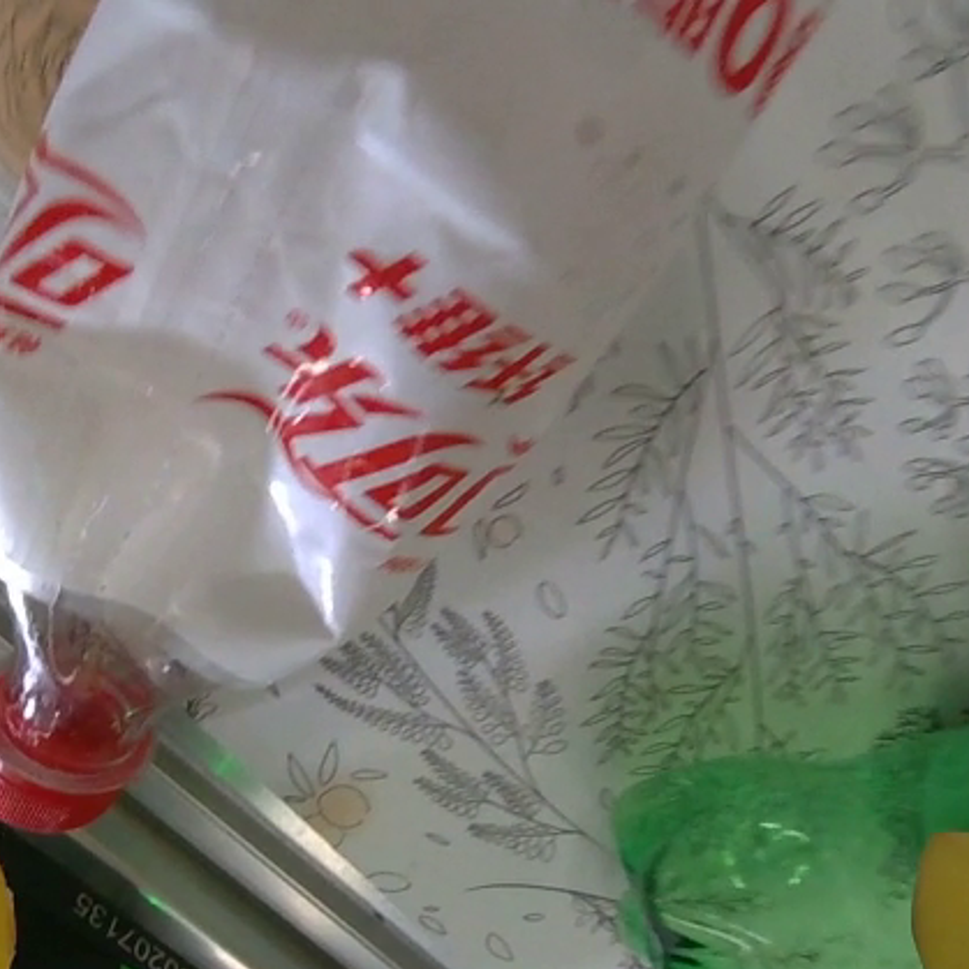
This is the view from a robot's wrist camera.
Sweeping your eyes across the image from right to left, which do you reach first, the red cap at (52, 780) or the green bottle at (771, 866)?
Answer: the green bottle
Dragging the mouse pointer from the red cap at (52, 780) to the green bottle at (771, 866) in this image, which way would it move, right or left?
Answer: right
